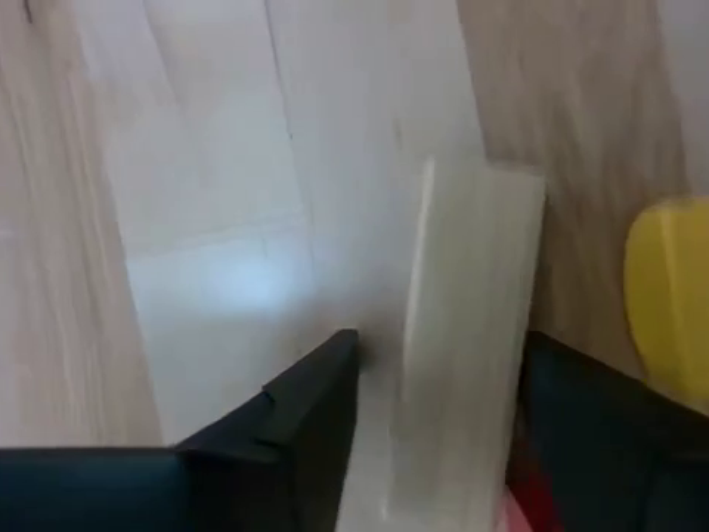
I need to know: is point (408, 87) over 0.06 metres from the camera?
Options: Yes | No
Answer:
Yes
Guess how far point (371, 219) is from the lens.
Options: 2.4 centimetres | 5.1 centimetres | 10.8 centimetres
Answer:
10.8 centimetres
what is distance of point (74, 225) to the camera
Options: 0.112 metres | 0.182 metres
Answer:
0.112 metres
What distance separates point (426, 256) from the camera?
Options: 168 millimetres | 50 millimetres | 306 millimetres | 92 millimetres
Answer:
92 millimetres
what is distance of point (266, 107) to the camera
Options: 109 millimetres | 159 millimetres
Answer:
109 millimetres
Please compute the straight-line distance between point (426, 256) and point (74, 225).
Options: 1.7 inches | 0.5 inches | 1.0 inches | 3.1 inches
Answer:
3.1 inches
